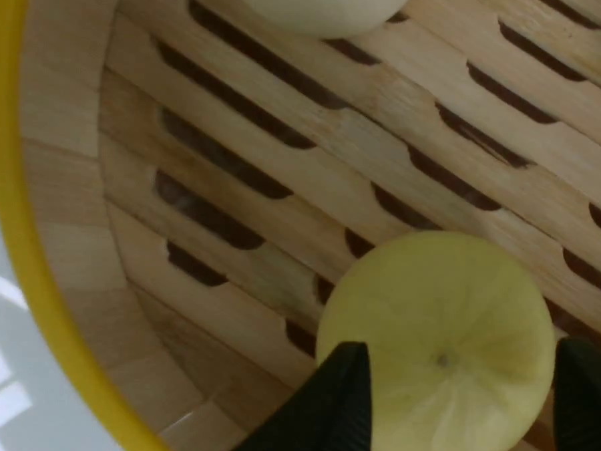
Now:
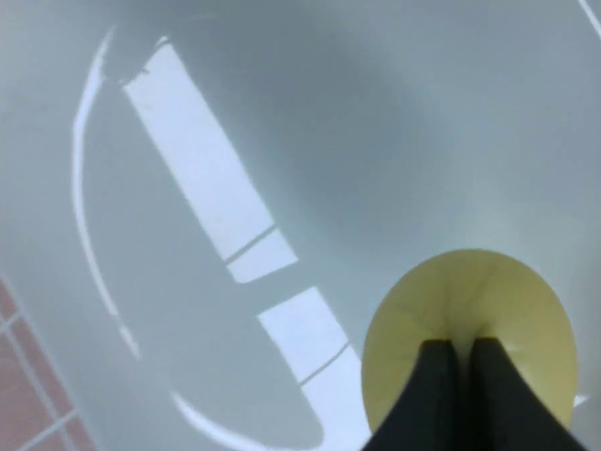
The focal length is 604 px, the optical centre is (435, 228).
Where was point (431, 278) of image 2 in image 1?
moved
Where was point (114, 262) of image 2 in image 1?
out of view
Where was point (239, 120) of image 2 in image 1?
out of view
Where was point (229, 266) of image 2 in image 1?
out of view
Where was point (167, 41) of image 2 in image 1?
out of view
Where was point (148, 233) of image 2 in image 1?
out of view
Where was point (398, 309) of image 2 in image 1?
moved
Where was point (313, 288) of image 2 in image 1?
out of view
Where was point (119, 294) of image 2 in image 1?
out of view
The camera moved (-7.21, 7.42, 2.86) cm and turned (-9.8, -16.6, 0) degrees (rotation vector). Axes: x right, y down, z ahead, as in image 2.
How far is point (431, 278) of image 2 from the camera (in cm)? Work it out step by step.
In image 1: it moved, so can't triangulate
Depth ≈ 12.6 cm
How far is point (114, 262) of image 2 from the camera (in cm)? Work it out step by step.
In image 1: out of view, so can't triangulate
Depth ≈ 24.1 cm
